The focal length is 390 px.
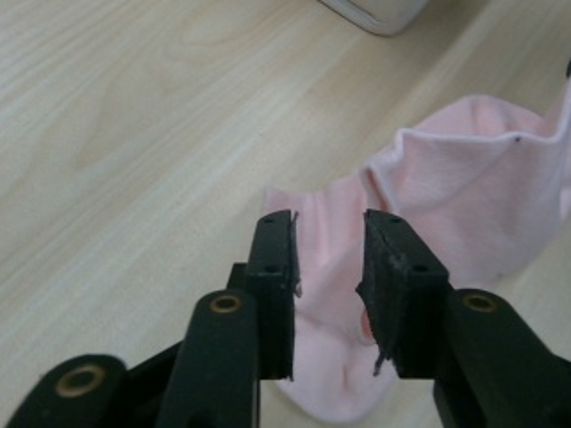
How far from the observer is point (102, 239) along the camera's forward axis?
0.566 feet

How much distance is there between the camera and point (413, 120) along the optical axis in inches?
8.12

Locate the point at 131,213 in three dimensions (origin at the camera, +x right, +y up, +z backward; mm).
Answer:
(-70, 0, -178)

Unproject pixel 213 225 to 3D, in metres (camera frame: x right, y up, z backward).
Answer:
(-0.033, -0.005, -0.179)

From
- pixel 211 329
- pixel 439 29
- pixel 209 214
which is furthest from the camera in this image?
pixel 439 29

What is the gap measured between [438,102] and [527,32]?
0.084 m

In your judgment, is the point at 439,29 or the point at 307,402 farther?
the point at 439,29

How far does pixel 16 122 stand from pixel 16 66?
1.28 inches

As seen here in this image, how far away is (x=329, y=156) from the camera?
0.195 meters

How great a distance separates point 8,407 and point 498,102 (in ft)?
0.872

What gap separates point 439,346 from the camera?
7.5 centimetres

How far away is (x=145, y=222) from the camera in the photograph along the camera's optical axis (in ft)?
0.581

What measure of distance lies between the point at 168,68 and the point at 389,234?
0.163 metres

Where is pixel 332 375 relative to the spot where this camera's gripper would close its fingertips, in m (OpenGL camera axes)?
(0.007, -0.060, -0.048)

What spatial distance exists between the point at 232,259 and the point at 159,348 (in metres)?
0.047

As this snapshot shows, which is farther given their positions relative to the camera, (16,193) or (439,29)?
(439,29)

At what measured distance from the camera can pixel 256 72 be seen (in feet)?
0.683

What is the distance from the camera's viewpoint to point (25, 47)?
0.664ft

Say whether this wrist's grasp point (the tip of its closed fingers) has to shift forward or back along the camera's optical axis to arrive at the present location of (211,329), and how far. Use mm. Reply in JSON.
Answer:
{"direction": "back", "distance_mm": 48}

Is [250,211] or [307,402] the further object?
[250,211]

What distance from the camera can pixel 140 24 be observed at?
213 millimetres

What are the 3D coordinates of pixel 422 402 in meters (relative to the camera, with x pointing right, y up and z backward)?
(0.058, -0.079, -0.161)

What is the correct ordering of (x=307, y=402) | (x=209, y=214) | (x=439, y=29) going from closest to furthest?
(x=307, y=402), (x=209, y=214), (x=439, y=29)

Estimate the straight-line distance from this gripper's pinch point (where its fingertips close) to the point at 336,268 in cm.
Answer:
6.0

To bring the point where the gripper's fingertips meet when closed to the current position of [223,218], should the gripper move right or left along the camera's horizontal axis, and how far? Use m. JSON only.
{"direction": "left", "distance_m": 0.042}

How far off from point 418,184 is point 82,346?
0.507 feet

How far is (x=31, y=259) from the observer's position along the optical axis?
167mm
